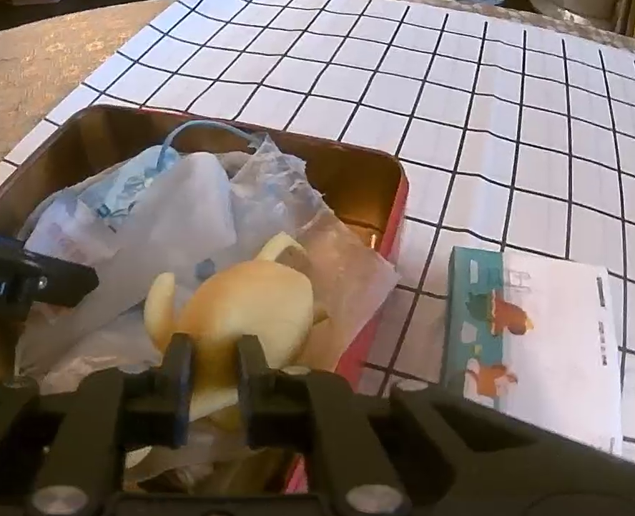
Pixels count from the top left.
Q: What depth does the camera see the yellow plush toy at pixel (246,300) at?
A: ~15.0 cm
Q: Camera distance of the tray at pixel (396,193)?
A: ~22.6 cm
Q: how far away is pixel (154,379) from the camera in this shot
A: ~9.7 cm
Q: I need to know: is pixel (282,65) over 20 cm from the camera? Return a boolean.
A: true
